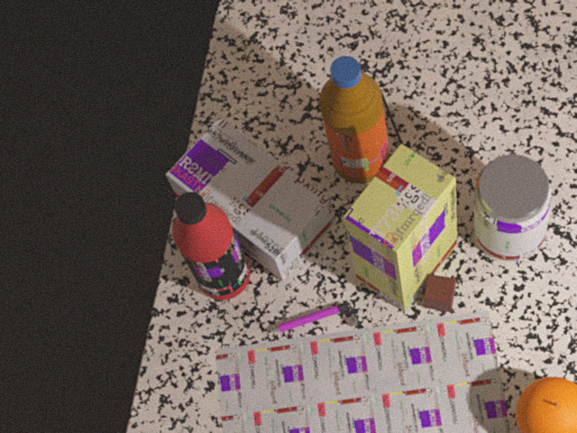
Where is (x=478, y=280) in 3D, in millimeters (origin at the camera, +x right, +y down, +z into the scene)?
(205, 69, 1384)

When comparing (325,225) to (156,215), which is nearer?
(325,225)

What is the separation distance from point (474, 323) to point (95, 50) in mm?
1533

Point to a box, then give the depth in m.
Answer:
(402, 226), 1.231 m

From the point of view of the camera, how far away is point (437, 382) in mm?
1345

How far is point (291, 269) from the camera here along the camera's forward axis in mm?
1407

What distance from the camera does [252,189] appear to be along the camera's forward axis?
1.389 m

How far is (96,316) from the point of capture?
2.455 meters

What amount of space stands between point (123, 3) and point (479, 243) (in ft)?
5.037

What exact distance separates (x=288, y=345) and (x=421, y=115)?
1.023 ft

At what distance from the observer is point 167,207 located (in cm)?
252.7

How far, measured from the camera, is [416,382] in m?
1.348

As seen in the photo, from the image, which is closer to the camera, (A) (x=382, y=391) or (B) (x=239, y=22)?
(A) (x=382, y=391)

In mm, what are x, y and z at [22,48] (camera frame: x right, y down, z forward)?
(-564, -357, 2721)

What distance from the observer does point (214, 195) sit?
4.567 feet

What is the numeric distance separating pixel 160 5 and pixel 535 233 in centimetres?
156.1

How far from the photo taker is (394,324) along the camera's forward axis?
1376mm

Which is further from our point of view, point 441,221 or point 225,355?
point 225,355
